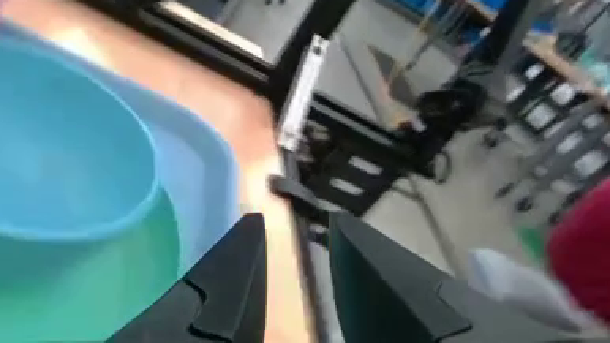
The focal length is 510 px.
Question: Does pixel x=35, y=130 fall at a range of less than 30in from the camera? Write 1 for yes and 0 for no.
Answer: 1

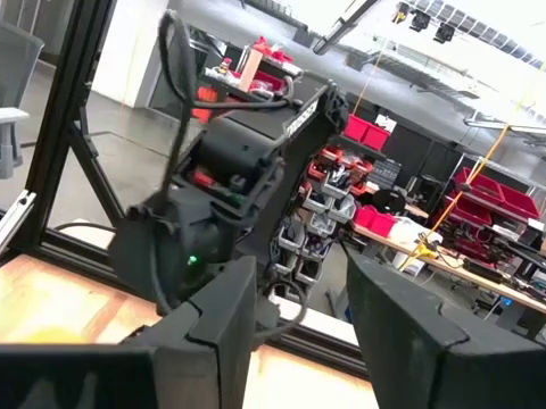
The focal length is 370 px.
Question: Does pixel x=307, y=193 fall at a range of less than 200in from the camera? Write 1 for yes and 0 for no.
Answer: 1

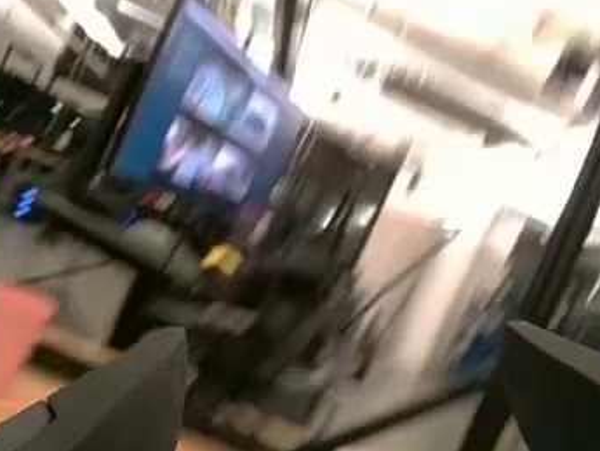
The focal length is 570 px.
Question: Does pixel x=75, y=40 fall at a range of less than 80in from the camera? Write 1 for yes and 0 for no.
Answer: 0

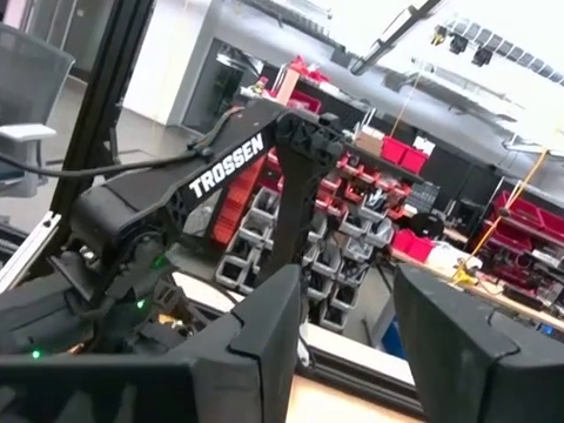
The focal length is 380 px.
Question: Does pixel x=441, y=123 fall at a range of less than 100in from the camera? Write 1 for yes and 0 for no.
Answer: 0

